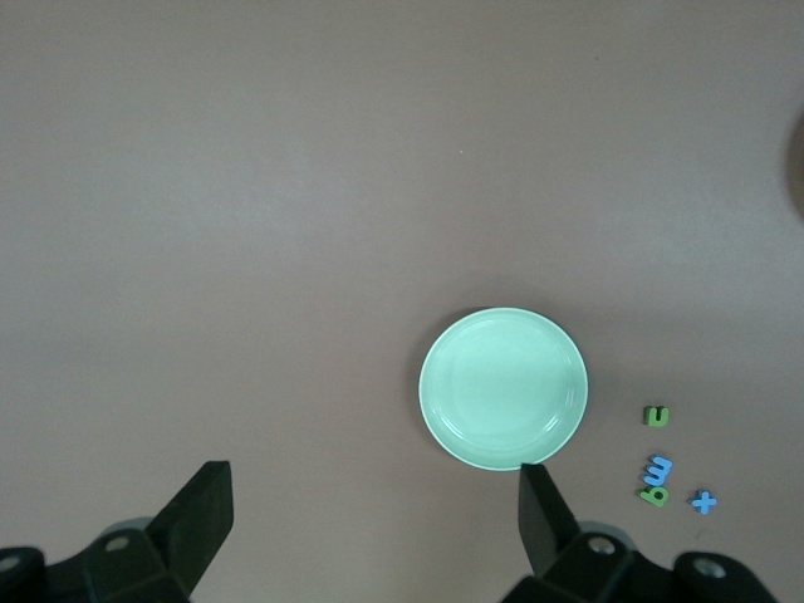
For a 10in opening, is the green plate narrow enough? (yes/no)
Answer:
yes
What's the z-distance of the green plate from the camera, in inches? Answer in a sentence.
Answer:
Looking through the camera, the green plate is about 23.7in away.
